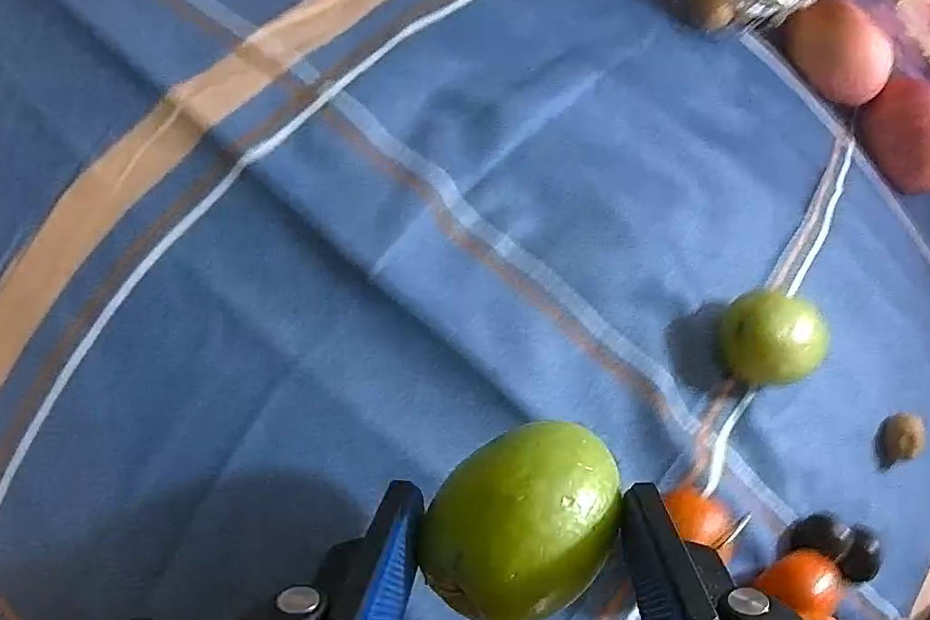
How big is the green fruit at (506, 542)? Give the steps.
Real size ≈ 4.7 cm
Edges: (447, 602), (604, 444)
Apparent size = √((604 - 447)² + (602 - 444)²) = 223 px
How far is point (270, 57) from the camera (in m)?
0.17
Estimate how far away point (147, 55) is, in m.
0.15
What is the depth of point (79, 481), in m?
0.12
